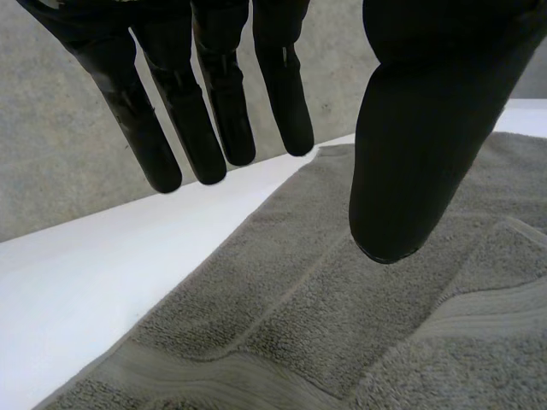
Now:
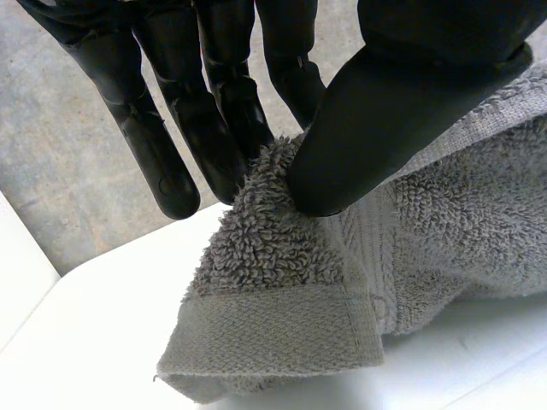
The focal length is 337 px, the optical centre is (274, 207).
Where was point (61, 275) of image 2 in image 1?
out of view
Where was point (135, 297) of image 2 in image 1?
[3, 306]
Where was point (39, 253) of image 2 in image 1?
out of view
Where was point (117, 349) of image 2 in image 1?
out of view
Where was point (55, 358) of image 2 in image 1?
out of view
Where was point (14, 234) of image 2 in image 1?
out of view
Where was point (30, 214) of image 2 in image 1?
out of view
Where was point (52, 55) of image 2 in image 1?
out of view
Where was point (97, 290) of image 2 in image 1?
out of view
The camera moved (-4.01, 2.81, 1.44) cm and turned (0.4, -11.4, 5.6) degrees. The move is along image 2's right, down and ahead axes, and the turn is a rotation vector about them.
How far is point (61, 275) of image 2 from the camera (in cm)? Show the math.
Same point in image 1: out of view, so can't triangulate
Depth ~ 62.1 cm
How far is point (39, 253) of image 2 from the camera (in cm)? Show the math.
Same point in image 1: out of view, so can't triangulate
Depth ~ 57.7 cm
